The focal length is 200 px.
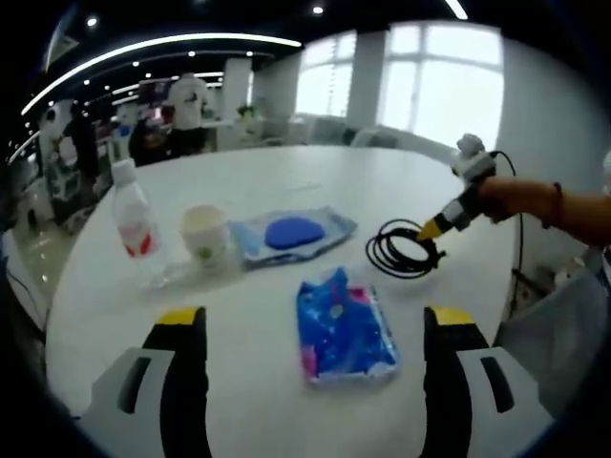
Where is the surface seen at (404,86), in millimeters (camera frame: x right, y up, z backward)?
(1211, 1841, -2045)

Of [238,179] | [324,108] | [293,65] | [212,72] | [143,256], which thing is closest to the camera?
[143,256]

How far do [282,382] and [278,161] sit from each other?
77.3 cm

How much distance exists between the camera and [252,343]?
18.4cm

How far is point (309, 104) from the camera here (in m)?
3.698

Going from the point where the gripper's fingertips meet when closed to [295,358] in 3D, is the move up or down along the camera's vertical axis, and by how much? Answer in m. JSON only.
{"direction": "down", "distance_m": 0.088}

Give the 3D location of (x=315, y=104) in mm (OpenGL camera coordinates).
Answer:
(38, 2396, -3559)

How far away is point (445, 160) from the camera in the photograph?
1936mm

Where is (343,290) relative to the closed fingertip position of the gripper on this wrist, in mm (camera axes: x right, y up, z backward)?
(38, -29, -108)

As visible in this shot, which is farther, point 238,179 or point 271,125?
point 271,125

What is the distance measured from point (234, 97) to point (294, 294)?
19.194ft

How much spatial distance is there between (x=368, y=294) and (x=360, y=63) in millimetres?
3473

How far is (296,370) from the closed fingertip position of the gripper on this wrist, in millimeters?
104

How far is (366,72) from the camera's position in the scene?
2.403 meters

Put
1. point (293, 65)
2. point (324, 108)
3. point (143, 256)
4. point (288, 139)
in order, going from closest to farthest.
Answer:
point (143, 256)
point (288, 139)
point (324, 108)
point (293, 65)

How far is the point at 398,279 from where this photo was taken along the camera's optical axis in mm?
290

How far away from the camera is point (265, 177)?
61.3 cm

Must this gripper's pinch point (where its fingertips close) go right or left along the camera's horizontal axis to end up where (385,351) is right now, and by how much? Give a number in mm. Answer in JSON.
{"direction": "right", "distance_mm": 79}

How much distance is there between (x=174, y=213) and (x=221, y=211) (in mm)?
227

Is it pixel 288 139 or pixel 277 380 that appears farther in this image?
pixel 288 139

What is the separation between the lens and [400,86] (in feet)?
6.857

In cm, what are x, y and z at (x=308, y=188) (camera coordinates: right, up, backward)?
(-1.4, 10.1, -56.7)

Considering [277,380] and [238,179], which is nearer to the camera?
[277,380]

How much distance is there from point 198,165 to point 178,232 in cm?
49.6

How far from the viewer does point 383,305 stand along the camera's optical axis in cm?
24.5

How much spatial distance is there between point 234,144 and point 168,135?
3.560ft

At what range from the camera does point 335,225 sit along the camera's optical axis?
15.34 inches
